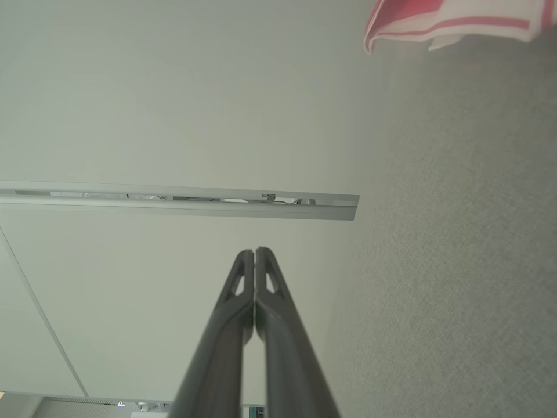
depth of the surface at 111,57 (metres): 0.603
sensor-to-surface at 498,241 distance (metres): 0.176
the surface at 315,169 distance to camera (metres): 0.744
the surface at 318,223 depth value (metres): 0.803
